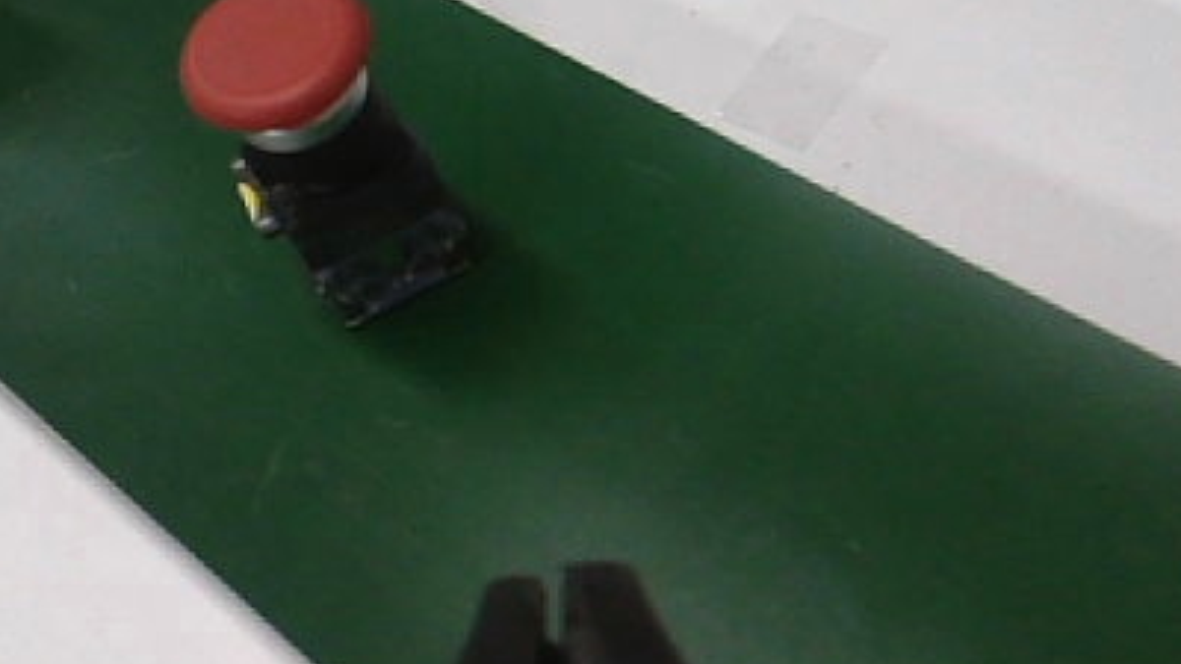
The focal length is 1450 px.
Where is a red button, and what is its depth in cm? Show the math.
Pixel: (273, 57)
Opposite edges: (184, 51), (367, 51)
Apparent span = 367 - 184 = 183 px
True span ≈ 3.6 cm
Depth = focal length · true span / apparent span = 1450 · 3.6 / 183 = 28.5 cm
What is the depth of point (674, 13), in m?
0.450
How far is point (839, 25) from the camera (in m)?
0.433
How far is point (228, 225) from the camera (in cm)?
35.1
